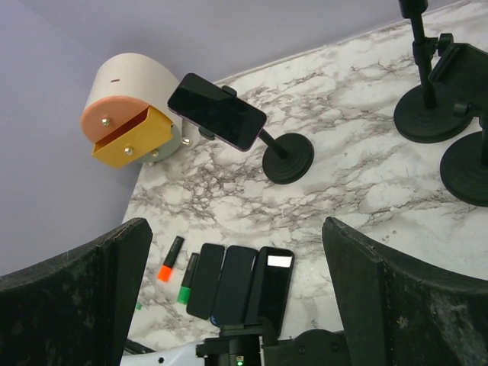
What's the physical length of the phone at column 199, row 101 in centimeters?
14.5
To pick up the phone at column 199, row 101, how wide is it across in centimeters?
6.7
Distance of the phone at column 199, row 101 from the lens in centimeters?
45.8
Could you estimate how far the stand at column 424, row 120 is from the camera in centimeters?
47.0
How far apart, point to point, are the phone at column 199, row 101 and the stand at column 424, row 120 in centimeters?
35.6
